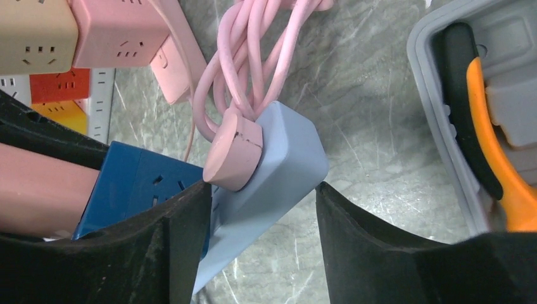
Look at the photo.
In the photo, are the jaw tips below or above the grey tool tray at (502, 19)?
below

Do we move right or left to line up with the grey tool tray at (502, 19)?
right

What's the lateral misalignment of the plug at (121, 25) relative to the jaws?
left by 10.1 cm

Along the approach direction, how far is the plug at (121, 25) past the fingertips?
10.8 cm

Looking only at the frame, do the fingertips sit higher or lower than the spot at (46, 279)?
higher

